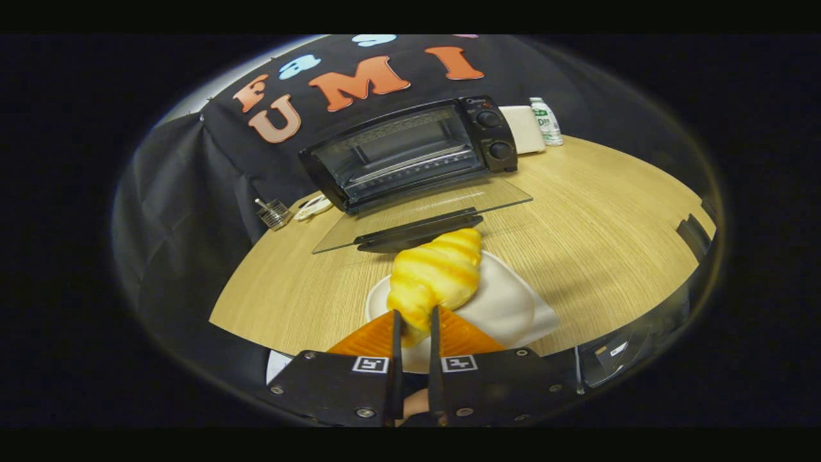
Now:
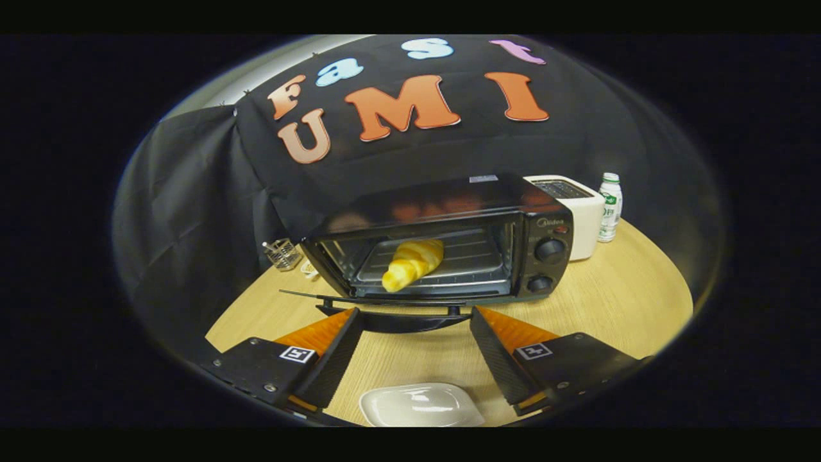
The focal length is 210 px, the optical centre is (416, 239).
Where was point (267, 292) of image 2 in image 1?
[264, 254]
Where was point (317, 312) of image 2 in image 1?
[318, 238]
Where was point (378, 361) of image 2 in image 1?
hidden
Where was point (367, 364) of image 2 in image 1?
hidden
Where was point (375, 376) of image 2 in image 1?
hidden
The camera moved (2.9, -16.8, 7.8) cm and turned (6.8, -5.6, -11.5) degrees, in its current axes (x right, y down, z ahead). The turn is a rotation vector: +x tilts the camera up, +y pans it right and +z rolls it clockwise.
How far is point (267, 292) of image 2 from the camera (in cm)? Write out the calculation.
In image 1: (264, 254)
Lens distortion: too large to triangulate
Estimated depth ≈ 52.0 cm
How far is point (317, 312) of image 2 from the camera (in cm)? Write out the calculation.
In image 1: (318, 238)
Lens distortion: too large to triangulate
Estimated depth ≈ 39.4 cm
